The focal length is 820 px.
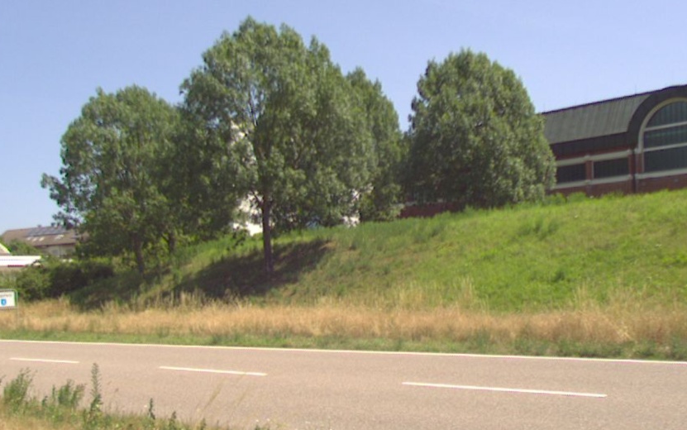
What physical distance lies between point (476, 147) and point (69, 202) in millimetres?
20136

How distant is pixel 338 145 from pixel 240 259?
7613mm

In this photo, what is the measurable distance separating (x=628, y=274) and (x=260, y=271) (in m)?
18.0

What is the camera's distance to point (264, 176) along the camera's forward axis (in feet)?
109

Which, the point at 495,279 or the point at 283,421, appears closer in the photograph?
the point at 283,421

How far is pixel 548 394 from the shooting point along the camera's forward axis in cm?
1054

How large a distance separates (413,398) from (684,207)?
61.1 ft

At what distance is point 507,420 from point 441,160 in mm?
30138

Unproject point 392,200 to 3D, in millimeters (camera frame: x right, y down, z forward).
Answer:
(2676, -765, 46803)

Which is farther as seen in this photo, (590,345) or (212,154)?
(212,154)

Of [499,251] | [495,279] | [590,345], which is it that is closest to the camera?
[590,345]

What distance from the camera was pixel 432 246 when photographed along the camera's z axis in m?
31.8

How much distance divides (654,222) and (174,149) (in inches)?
744

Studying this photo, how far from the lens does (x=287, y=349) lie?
62.7ft

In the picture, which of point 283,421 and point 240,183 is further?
point 240,183

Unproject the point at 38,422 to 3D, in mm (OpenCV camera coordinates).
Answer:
(-3298, 2176, 8575)

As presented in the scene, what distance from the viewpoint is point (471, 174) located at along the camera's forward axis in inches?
1662

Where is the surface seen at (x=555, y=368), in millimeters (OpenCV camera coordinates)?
(3387, 2388, 13247)

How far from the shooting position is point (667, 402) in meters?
9.56

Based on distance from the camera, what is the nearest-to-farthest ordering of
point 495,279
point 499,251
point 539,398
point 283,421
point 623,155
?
1. point 283,421
2. point 539,398
3. point 495,279
4. point 499,251
5. point 623,155

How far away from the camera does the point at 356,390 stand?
11764 millimetres

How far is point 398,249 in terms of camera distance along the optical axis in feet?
109

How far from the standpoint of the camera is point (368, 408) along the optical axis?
10.2m
